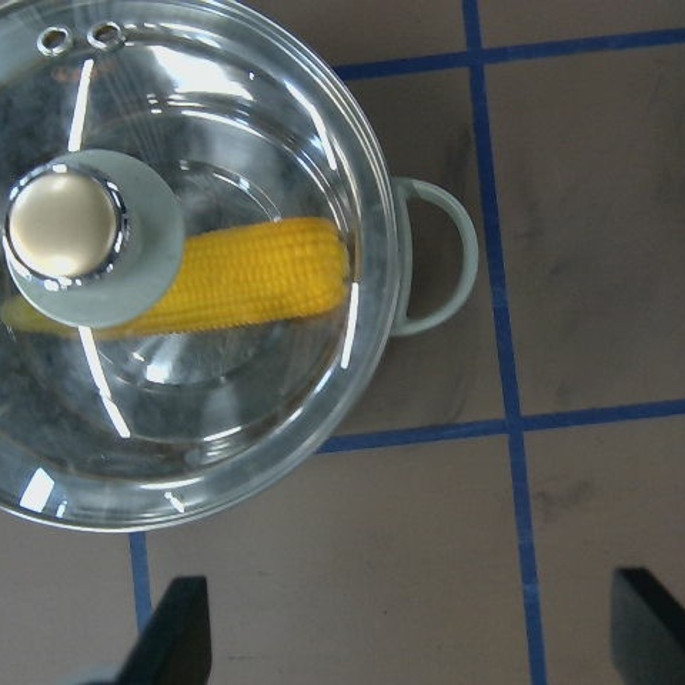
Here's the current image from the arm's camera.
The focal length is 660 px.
Estimate how much forward motion is left before the fingertips draw level with the corn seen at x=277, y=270. Tell me briefly.
Answer: 176 mm ahead.
How far ahead of the fingertips is the lid, measured along the gripper's pointing direction? Tell me briefly.
Answer: Around 207 mm to go.
For the next grasp on the corn, shift left or shift right? Answer in a sentence.
Answer: For the corn, it's left.
To center the lid on the gripper's axis, what sideways and vertical motion is required? Answer in a sentence.
Answer: I'd say 161 mm to the left and 149 mm up.
